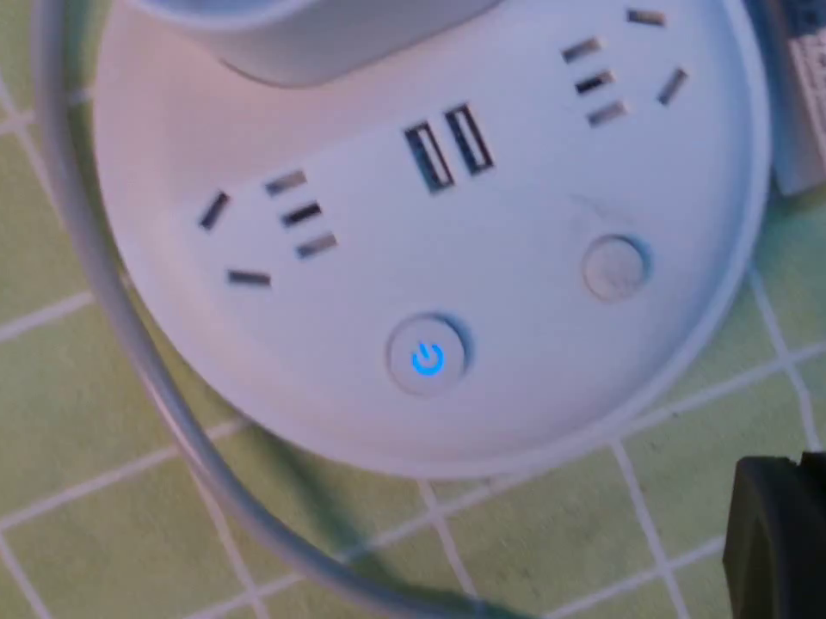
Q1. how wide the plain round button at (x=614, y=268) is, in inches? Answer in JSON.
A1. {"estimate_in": 0.5}

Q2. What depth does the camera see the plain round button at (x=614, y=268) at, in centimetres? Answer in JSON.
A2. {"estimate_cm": 15.8}

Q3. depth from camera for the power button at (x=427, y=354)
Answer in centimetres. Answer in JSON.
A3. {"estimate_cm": 15.5}

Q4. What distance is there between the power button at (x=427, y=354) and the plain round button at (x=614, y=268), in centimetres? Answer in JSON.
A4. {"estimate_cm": 4.2}

